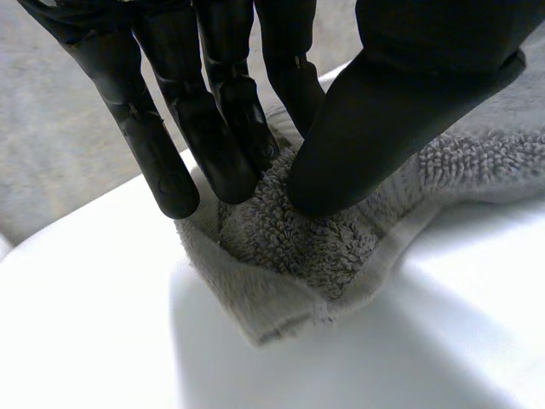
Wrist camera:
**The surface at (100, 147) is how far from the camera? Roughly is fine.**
52 cm

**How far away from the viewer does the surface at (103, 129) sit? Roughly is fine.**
52 cm

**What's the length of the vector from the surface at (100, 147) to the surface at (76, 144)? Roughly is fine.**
3 cm

